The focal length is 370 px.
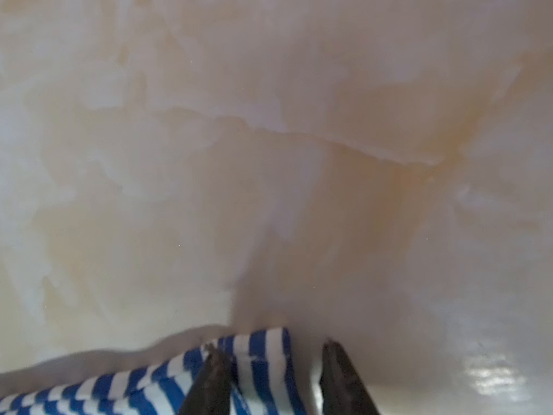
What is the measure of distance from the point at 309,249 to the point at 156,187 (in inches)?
1.71

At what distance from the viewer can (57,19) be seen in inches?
3.68

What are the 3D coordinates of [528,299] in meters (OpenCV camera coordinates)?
(0.059, 0.019, 0.090)

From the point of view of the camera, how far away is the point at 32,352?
119mm

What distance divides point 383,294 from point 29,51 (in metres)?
0.112

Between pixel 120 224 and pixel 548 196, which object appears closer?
pixel 548 196

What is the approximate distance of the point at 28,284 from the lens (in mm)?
114

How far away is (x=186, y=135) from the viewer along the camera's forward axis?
9.5cm

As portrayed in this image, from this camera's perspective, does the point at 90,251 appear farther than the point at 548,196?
Yes

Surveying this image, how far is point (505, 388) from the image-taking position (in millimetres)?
96

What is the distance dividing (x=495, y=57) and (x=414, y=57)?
17 millimetres

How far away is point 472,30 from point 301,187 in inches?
2.02

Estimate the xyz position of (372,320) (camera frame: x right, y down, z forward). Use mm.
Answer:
(24, 26, 98)

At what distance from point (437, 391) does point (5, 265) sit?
125 mm

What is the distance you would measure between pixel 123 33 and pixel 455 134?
86 millimetres

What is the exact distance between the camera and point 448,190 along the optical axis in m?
0.087

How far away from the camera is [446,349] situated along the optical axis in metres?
0.096

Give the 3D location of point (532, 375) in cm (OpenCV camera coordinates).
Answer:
(6.1, 3.7, 9.4)

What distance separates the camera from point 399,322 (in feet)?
0.317

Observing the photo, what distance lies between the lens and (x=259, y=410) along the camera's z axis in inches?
4.07
